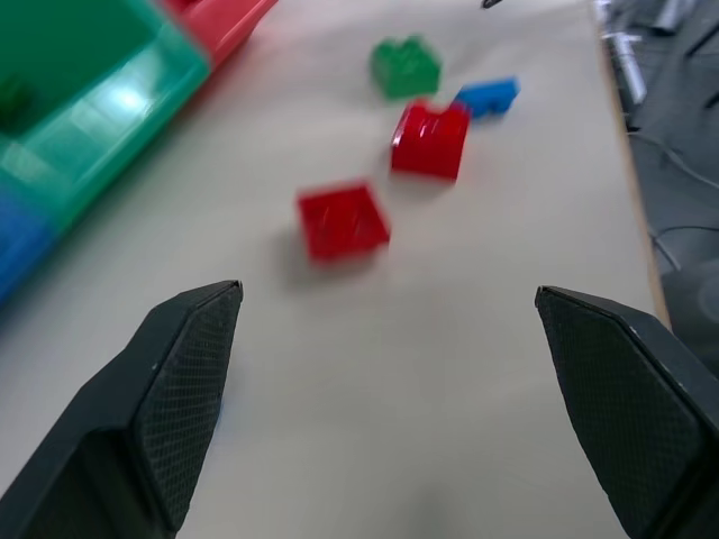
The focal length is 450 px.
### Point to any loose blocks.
(343,221)

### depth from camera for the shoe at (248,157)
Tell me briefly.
I can't answer that: there isn't a shoe in the photo.

